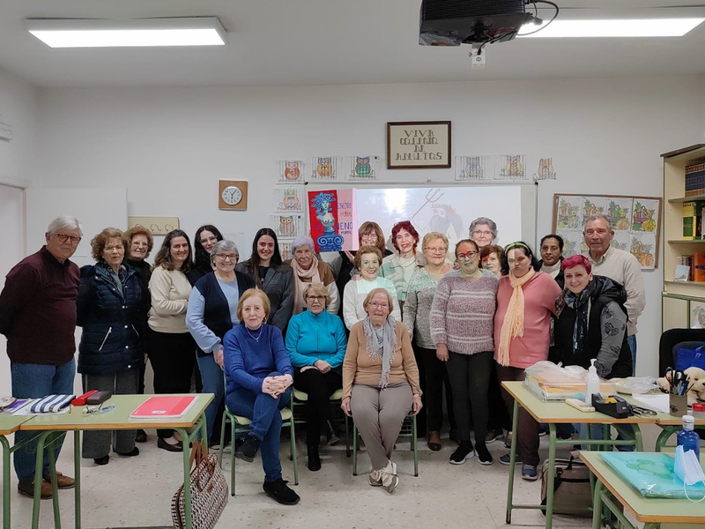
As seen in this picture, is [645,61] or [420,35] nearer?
[420,35]

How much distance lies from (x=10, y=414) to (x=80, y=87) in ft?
11.0

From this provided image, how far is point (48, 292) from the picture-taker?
8.90 ft

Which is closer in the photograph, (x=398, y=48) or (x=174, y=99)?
(x=398, y=48)

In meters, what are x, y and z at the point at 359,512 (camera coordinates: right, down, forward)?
(0.04, 1.29, 2.72)

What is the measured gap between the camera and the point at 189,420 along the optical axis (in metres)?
2.16

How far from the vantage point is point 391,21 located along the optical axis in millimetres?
3289

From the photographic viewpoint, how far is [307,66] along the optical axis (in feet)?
13.4

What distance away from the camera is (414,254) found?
3942mm

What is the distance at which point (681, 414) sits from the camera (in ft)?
7.17

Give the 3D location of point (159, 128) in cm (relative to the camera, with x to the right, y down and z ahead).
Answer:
(-171, -121, 461)

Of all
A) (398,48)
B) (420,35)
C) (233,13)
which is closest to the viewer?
(420,35)

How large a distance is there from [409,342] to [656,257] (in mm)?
2614

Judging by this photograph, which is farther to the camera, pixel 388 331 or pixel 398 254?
pixel 398 254

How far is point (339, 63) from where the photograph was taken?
403 centimetres

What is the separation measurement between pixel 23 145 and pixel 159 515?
3354 millimetres

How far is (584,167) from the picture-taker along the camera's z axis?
449 cm

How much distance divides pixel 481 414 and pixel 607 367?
2.83ft

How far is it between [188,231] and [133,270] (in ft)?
4.21

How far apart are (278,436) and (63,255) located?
1.52 meters

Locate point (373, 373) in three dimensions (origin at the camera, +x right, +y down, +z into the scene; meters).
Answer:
(0.13, 0.67, 3.21)

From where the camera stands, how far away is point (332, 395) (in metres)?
3.36

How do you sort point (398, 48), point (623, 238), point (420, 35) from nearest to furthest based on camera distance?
1. point (420, 35)
2. point (398, 48)
3. point (623, 238)
